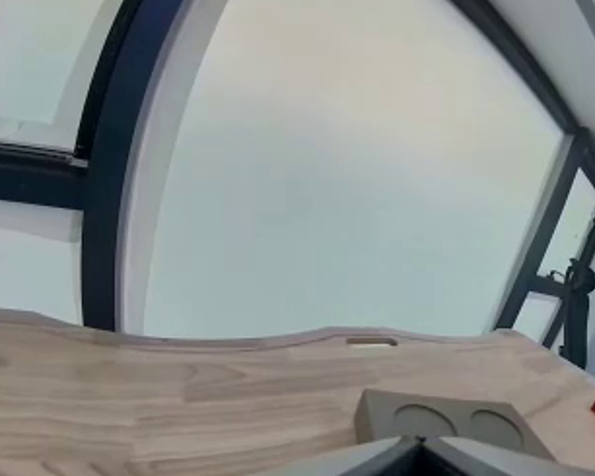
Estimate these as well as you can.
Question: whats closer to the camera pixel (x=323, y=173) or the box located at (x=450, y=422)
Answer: box located at (x=450, y=422)

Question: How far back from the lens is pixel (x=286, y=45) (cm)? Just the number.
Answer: 71.6

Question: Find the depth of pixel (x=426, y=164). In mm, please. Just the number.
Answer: 914

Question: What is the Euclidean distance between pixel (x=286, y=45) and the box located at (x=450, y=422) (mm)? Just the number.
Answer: 853

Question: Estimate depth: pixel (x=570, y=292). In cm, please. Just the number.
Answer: 89.8

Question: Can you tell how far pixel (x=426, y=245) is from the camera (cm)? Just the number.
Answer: 100.9

